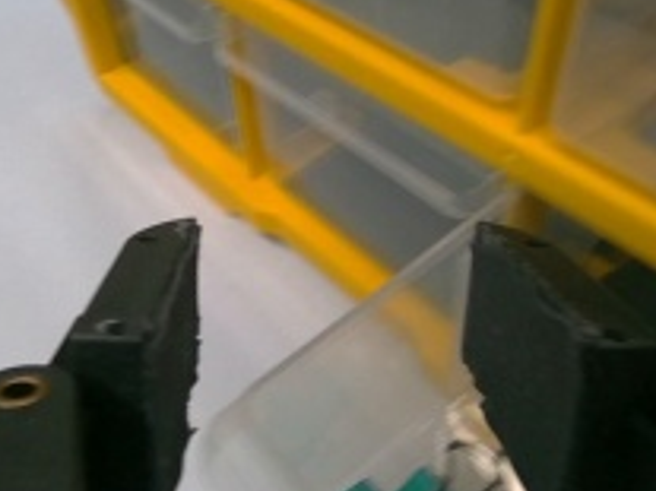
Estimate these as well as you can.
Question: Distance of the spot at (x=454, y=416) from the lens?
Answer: 9 inches

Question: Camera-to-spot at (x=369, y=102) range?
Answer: 8 inches

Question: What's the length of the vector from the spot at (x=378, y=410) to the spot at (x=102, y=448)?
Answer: 5 inches

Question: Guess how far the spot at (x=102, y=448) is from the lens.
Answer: 3 inches

